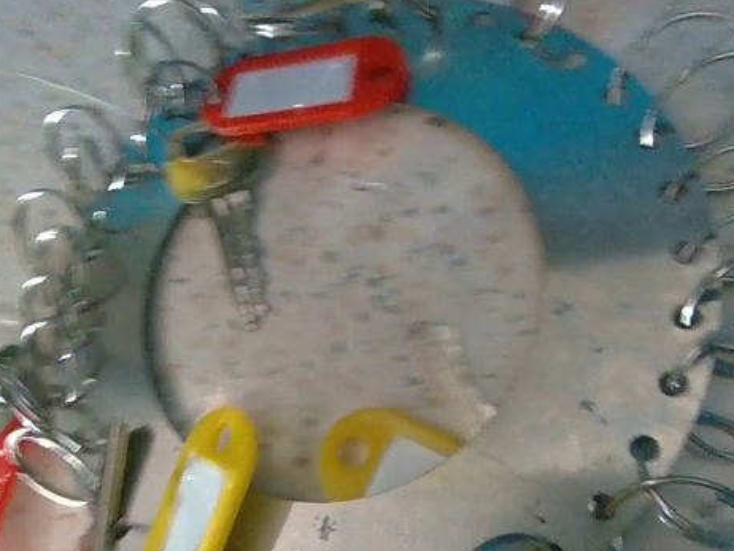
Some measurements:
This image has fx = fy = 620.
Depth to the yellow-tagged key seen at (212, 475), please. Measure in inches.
Close to 4.7 inches.

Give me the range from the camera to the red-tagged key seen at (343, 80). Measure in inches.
Around 5.3 inches.

